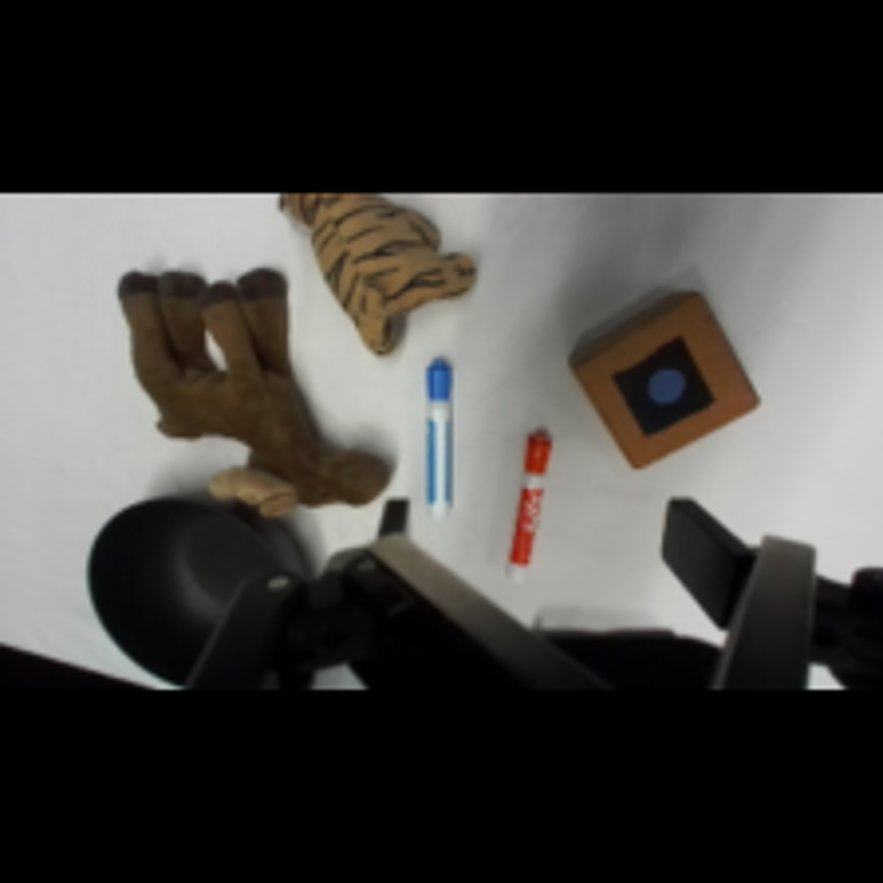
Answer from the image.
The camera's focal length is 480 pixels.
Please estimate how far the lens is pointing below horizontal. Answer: roughly 73°
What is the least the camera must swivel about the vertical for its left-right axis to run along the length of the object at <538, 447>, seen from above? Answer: roughly 83°
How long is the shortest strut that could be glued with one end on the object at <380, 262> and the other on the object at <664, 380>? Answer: roughly 83 mm
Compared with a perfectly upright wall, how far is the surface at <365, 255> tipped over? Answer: roughly 63°
